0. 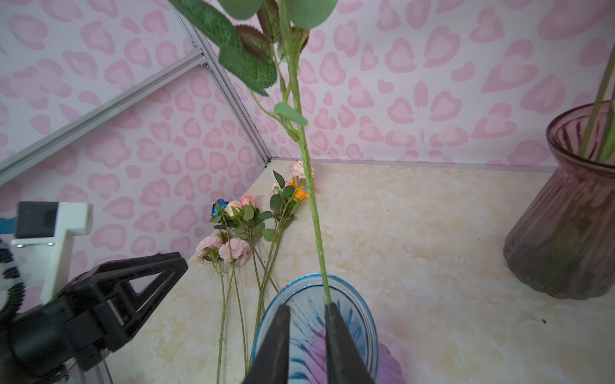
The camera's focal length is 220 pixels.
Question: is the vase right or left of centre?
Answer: Right.

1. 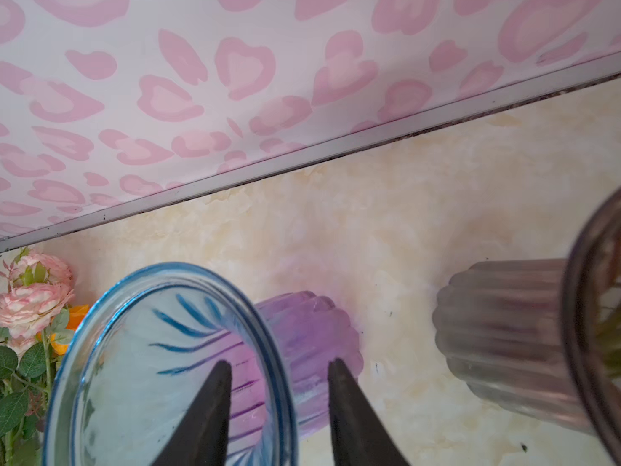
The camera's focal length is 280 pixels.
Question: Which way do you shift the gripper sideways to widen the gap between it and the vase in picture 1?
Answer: Left.

